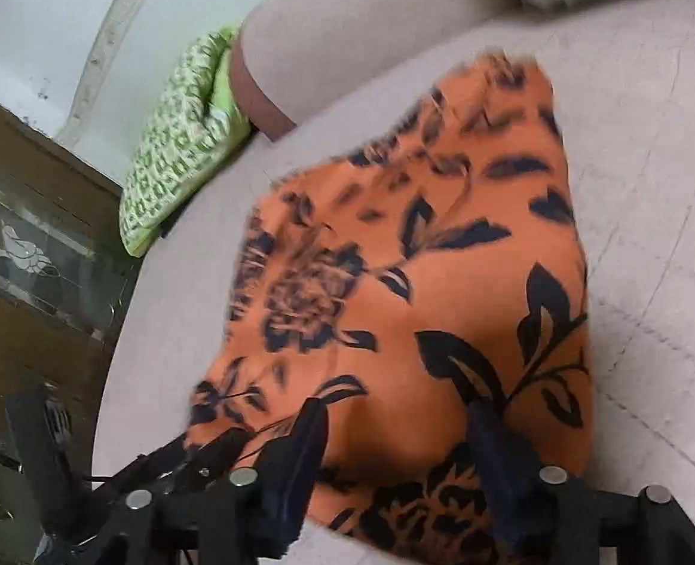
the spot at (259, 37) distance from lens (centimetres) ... 47.0
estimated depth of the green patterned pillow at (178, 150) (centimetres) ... 68.8
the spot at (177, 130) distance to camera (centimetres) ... 66.0
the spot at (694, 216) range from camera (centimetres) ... 13.4
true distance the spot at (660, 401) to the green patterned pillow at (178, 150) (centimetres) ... 84.0
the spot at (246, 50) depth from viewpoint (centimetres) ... 49.4
